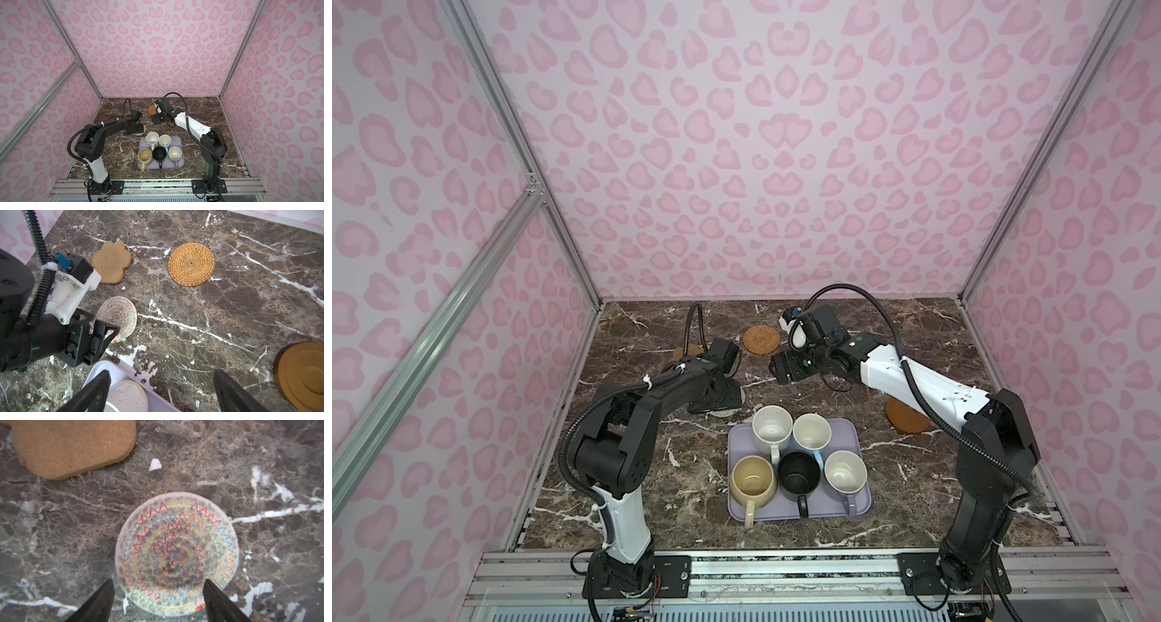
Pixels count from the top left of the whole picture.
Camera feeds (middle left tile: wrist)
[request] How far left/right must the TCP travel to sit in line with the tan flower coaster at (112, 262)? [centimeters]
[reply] 12.7 cm to the left
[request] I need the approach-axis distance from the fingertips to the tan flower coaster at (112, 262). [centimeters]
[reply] 27.0 cm
